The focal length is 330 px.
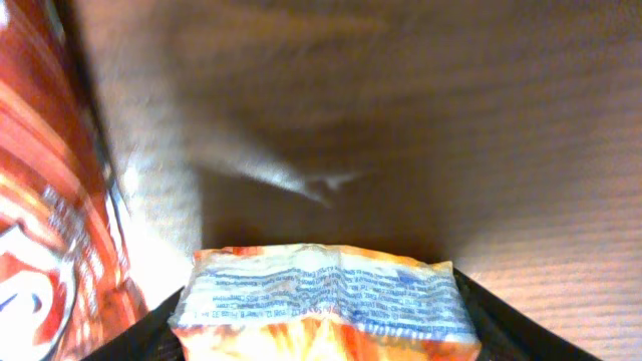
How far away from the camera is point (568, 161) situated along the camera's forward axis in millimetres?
78

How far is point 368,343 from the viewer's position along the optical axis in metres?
0.067

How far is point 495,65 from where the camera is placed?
0.068 m

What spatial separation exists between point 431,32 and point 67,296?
0.329 ft

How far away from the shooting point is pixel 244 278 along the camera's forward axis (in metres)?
0.076

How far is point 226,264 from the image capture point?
7.9 cm

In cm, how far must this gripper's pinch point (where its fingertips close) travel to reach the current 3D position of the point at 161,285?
4.8

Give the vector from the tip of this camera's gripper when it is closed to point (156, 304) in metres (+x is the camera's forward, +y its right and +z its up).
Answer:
(0.007, -0.050, -0.005)

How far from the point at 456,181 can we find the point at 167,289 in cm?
8.9

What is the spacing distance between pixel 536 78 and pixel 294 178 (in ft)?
0.191

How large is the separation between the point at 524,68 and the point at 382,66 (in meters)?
0.030

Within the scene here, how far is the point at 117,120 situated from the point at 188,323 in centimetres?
4.8

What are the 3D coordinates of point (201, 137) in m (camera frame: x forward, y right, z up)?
(0.076, -0.027, 0.010)

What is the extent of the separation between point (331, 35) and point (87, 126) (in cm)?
5.8

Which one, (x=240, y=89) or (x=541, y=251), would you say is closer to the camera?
(x=240, y=89)

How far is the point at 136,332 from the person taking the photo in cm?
6.4

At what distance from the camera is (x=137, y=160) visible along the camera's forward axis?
7.9cm

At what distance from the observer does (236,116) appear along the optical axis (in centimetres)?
7.4

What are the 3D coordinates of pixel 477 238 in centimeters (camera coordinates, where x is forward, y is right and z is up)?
(8.9, 4.4, -1.6)

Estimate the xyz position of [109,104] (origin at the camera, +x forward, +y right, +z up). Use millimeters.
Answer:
(73, -47, 17)

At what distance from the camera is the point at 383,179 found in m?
0.081

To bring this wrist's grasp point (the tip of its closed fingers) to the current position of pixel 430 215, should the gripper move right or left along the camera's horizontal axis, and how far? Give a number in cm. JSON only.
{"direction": "right", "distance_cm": 3.0}

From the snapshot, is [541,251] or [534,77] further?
[541,251]

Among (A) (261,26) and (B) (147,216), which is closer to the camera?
(A) (261,26)
